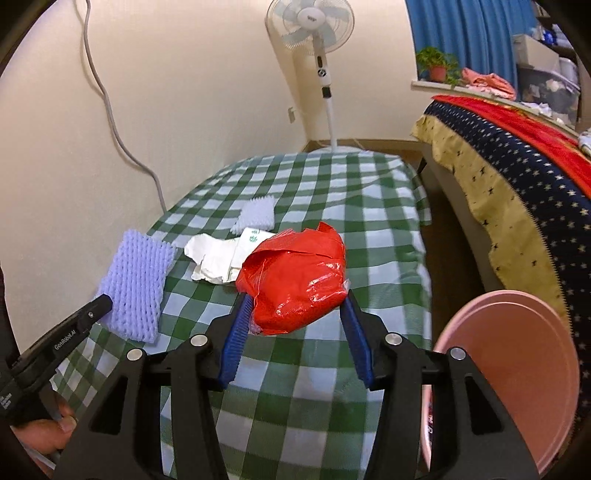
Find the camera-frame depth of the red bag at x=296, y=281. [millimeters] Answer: About 123 millimeters.
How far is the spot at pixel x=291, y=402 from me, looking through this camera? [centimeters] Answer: About 15 centimeters.
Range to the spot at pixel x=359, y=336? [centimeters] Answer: Estimated at 8 centimeters.
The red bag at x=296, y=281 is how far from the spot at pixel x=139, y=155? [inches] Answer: I'd say 17 inches.
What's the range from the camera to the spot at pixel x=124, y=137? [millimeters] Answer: Looks like 303 millimeters.
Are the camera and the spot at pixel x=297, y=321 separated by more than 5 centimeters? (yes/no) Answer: yes
